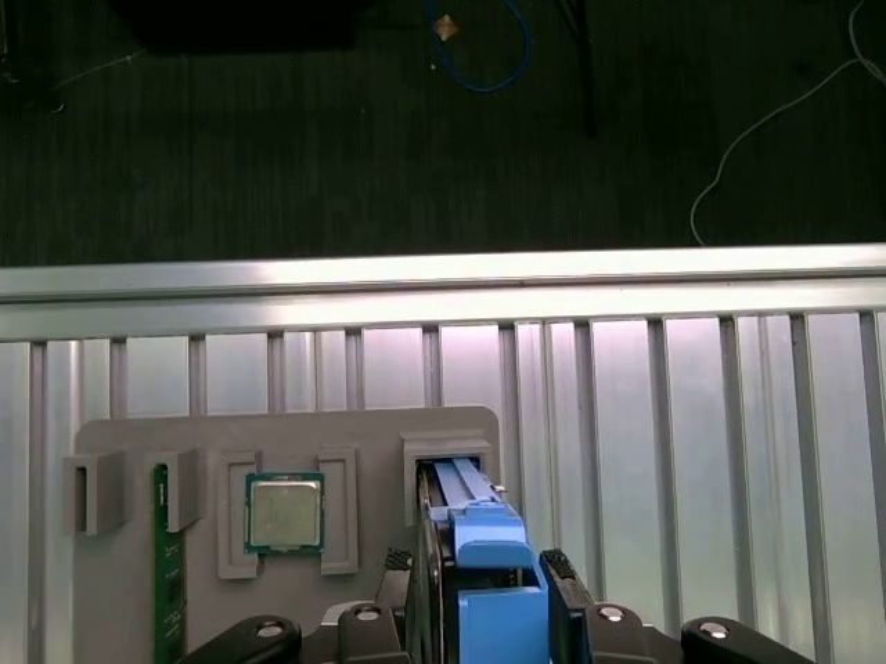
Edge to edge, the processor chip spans 3.6 centimeters.
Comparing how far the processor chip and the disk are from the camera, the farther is the processor chip.
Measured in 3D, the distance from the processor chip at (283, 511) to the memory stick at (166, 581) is 5.9 centimeters.
